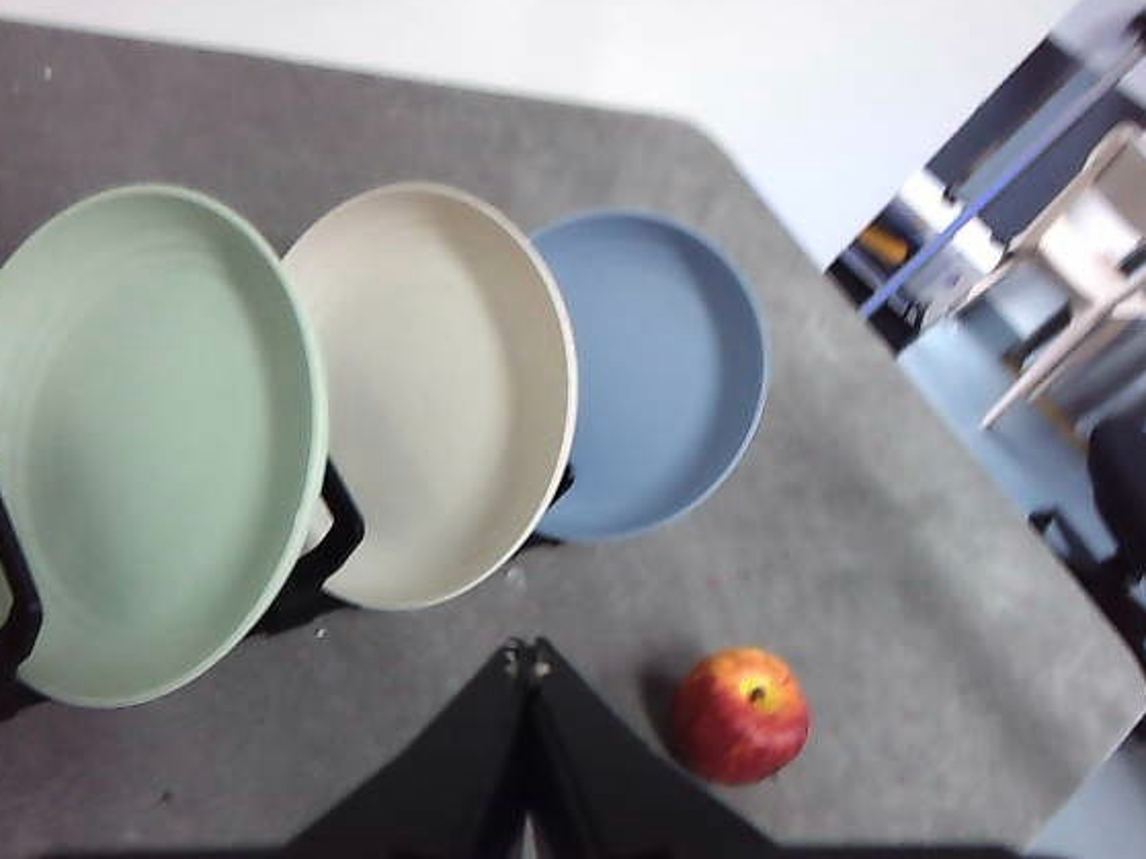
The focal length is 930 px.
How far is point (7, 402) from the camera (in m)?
0.391
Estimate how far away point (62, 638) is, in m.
0.366
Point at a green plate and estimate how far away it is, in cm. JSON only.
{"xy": [134, 367], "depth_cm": 38.2}
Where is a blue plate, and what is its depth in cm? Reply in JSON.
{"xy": [663, 312], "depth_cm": 53.5}
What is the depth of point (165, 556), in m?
0.363
